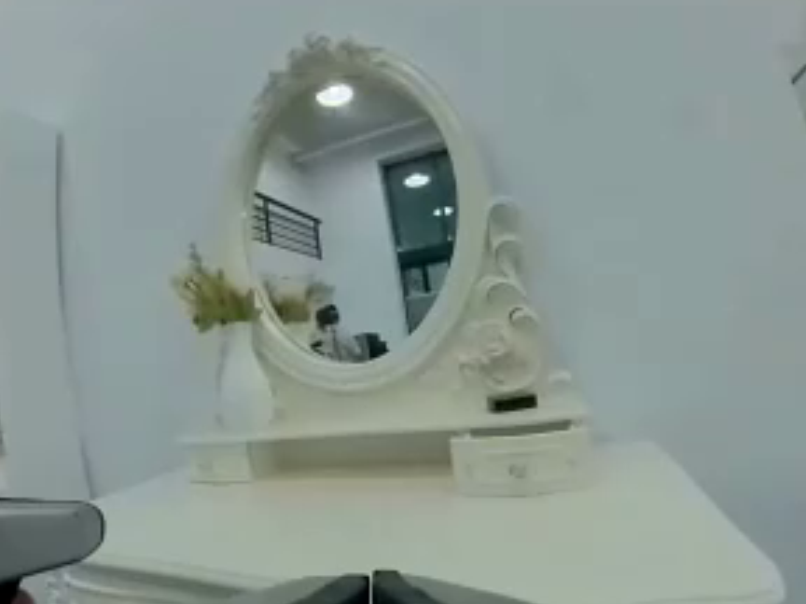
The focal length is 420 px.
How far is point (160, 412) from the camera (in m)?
1.026
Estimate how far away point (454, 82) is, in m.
0.701
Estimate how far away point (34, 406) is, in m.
1.045
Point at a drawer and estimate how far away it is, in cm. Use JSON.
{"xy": [516, 462], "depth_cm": 49.3}
